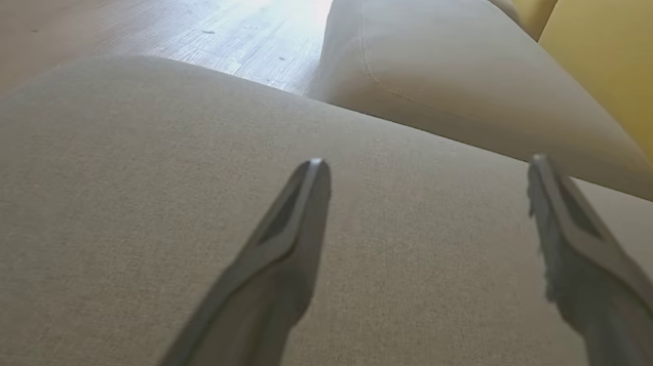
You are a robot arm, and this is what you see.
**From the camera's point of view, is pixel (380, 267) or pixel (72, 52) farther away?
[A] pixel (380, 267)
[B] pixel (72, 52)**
B

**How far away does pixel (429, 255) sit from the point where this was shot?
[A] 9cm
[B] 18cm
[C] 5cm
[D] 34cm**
D

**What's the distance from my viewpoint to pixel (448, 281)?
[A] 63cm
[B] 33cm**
B

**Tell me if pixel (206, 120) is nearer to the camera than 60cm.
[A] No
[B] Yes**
B

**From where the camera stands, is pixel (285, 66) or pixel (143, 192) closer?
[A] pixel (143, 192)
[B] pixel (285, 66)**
A

